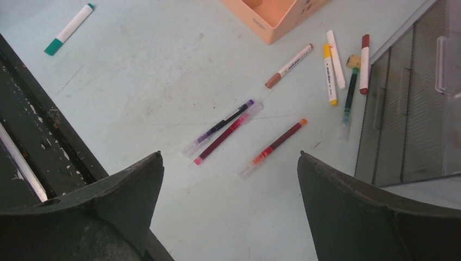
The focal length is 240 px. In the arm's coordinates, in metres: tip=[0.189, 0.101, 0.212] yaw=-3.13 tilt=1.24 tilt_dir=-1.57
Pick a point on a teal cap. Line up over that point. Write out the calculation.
Teal cap: at (55, 45)
Where the gripper would land: (225, 190)
Gap right in the picture ≈ -0.298 m
Gap up in the picture ≈ 0.242 m
Picture right, in the arm's axes = (cos(yaw), sin(yaw)) = (cos(-3.13), sin(-3.13)) = (-1.000, -0.012)
Picture up, in the arm's axes = (-sin(yaw), cos(yaw)) = (0.012, -1.000)
Move = gap right × picture right + gap up × picture up = -0.298 × (-1.000, -0.012) + 0.242 × (0.012, -1.000) = (0.301, -0.238) m
New position = tip + move = (0.189, 0.101) + (0.301, -0.238) = (0.490, -0.137) m
Distance to move = √(0.301² + (-0.238)²) = 0.384 m
Lined up before moving (within 0.02 m)? 0.384 ≥ 0.02, so no
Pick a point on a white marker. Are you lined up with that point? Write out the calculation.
White marker: at (336, 62)
Where the gripper would land: (225, 190)
Gap right in the picture ≈ 0.197 m
Gap up in the picture ≈ 0.221 m
Picture right, in the arm's axes = (cos(yaw), sin(yaw)) = (cos(-3.13), sin(-3.13)) = (-1.000, -0.012)
Picture up, in the arm's axes = (-sin(yaw), cos(yaw)) = (0.012, -1.000)
Move = gap right × picture right + gap up × picture up = 0.197 × (-1.000, -0.012) + 0.221 × (0.012, -1.000) = (-0.194, -0.223) m
New position = tip + move = (0.189, 0.101) + (-0.194, -0.223) = (-0.005, -0.122) m
Distance to move = √((-0.194)² + (-0.223)²) = 0.296 m
Lined up (within 0.02 m)? 0.296 ≥ 0.02, so no
